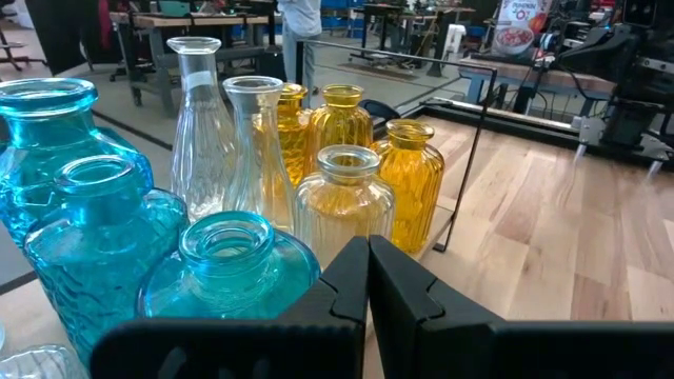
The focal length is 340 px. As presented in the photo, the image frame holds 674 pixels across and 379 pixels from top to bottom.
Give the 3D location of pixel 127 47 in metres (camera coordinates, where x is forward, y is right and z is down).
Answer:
(3.424, -2.143, -1.467)

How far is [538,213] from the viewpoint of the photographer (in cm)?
42.7

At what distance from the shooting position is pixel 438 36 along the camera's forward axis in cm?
534.6

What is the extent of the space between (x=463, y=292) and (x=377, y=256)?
24.7 centimetres

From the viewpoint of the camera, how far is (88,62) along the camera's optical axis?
414.0cm

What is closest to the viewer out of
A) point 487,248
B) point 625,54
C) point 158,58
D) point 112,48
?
point 487,248

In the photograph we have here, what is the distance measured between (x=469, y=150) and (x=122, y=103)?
158.27 inches

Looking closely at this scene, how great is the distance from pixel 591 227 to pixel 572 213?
3.2cm

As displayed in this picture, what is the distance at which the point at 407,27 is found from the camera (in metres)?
5.46

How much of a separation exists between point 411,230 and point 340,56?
20.762ft

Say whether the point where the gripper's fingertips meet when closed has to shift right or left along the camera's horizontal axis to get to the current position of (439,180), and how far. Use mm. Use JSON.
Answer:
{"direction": "right", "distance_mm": 66}

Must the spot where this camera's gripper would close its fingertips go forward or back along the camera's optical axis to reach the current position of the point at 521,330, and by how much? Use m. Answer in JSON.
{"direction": "back", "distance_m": 0.074}

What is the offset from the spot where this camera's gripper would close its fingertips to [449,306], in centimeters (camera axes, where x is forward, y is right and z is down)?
(-4.7, 1.0, 0.2)

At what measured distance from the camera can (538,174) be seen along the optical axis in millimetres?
529

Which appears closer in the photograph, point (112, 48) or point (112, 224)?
point (112, 224)

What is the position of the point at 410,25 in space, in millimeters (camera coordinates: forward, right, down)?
(5432, 1134, -2669)

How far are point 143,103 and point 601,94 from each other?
394.2 cm

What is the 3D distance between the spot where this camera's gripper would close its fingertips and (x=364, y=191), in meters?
0.09

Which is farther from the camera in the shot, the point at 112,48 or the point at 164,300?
the point at 112,48

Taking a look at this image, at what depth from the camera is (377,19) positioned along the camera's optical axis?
5684mm

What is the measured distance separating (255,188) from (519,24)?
1816mm

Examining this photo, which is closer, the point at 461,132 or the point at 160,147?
the point at 461,132

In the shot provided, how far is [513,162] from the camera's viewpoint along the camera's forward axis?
1.841 feet

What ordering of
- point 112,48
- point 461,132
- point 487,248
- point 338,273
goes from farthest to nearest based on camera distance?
point 112,48, point 461,132, point 487,248, point 338,273

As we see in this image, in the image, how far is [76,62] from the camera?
4.11 m

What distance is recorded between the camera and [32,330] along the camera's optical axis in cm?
20.3

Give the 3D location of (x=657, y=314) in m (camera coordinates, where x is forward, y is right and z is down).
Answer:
(0.290, 0.273, 0.104)
